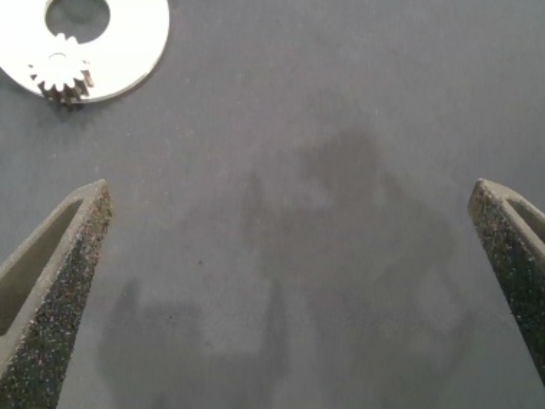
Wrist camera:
The spot at pixel <506, 201> and the spot at pixel <330, 320>: how much farther off is the second one? (in centimeters) Leave out the unit.
Answer: 23.6
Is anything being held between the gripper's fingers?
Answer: No, the space between the fingers is empty.
From the camera, how far is the point at <76, 29>? (in centimeters) Leave out the unit.
Answer: 35.5
Depth reading at the spot at pixel <184, 191>? (in centimeters) Leave out the unit.
Answer: 34.8
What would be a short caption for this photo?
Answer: Robot gripper open above a workspace
Could you figure out which of the spot at pixel <234, 379> and the spot at pixel <62, 287> is farther away?
Answer: spot at pixel <234, 379>
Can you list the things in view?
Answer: Small gear, pale ring-shaped disc, two speckled gripper fingers, grey surface
